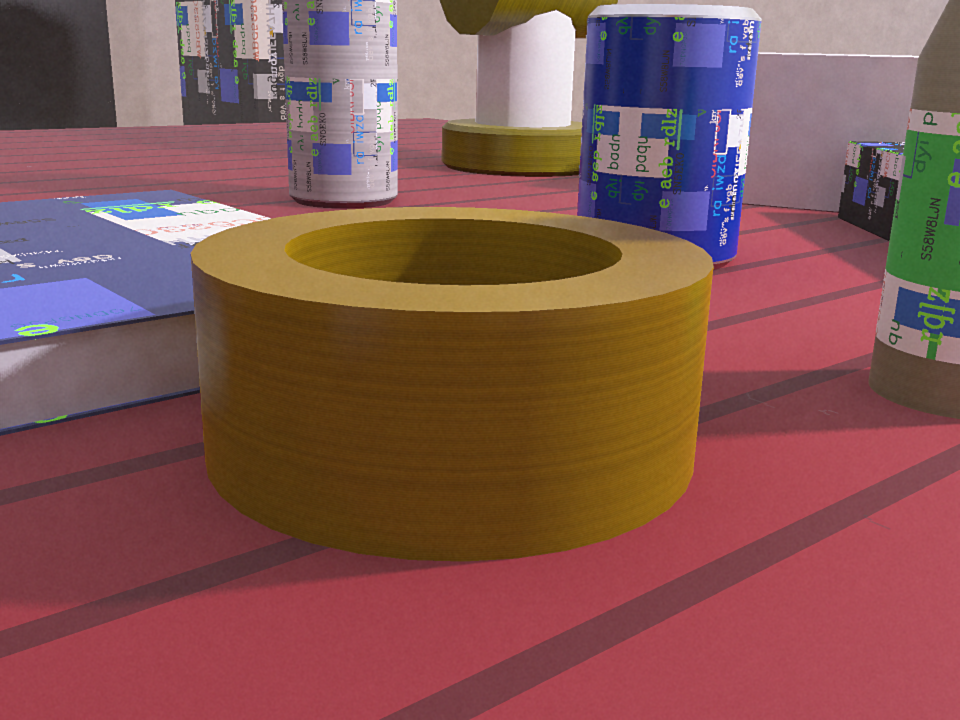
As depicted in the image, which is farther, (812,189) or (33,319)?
(812,189)

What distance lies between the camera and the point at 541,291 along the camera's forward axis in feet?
0.59

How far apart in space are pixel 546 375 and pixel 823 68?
1.590ft

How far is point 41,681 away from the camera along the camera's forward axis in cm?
14.3

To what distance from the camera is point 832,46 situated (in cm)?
458.4

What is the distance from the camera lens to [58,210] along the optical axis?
40.1 cm

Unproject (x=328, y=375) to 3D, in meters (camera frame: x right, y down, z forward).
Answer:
(-0.027, 0.003, 0.173)

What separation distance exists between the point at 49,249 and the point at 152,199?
11.4 cm

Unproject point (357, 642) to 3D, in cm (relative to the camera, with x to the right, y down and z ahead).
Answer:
(-2.0, 4.5, 15.5)

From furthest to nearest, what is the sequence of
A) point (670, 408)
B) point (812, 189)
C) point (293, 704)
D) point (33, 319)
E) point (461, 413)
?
point (812, 189) > point (33, 319) > point (670, 408) > point (461, 413) > point (293, 704)

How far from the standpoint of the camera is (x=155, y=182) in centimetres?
65.7

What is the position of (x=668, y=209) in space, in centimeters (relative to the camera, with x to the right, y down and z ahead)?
(8.0, -6.4, 40.8)

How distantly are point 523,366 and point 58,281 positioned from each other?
17.5cm

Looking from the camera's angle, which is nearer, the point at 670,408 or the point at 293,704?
the point at 293,704

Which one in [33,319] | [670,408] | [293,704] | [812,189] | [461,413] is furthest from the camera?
[812,189]

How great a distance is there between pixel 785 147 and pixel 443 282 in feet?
1.34

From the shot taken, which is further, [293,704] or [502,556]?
[502,556]

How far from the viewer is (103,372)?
0.25 metres

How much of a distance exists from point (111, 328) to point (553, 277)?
0.11 metres

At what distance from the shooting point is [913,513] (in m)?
0.20

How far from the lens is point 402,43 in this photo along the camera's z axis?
12.643 ft

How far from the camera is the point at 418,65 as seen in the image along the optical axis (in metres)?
3.90

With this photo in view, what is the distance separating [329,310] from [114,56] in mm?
3734
